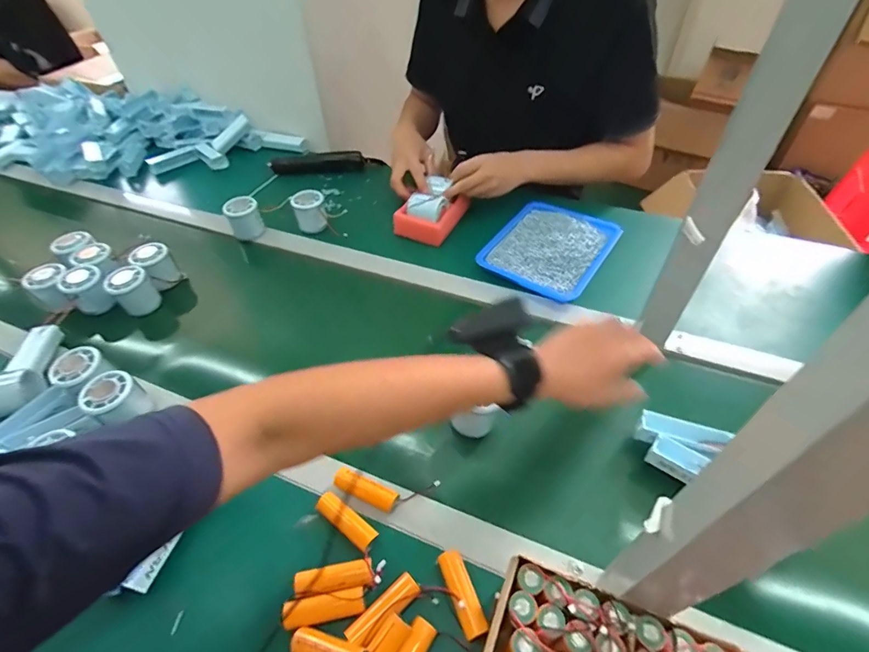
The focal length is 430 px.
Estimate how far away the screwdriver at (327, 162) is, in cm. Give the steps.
Edge pixels: (269, 166), (382, 160)
True size across the line of sight ≈ 25.0 cm
Size in pixels = √((382 - 269)² + (166 - 160)²) = 113 px
Distance from the camera = focal length × true size / size in pixels = 430 × 25.0 / 113 = 95.1 cm
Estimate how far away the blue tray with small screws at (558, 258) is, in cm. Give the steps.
Edge pixels: (500, 229), (594, 275)
True size across the line of sight ≈ 17.5 cm
Size in pixels = √((594 - 500)² + (275 - 229)²) = 105 px
Distance from the camera = focal length × true size / size in pixels = 430 × 17.5 / 105 = 71.7 cm
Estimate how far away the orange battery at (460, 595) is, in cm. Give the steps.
Edge pixels: (446, 551), (478, 637)
True size across the line of sight ≈ 8.5 cm
Size in pixels = √((478 - 446)² + (637 - 551)²) = 92 px
Distance from the camera = focal length × true size / size in pixels = 430 × 8.5 / 92 = 39.7 cm
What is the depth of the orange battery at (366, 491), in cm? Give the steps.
Edge pixels: (334, 474), (395, 504)
True size across the line of sight ≈ 7.0 cm
Size in pixels = √((395 - 334)² + (504 - 474)²) = 68 px
Distance from the camera = focal length × true size / size in pixels = 430 × 7.0 / 68 = 44.3 cm
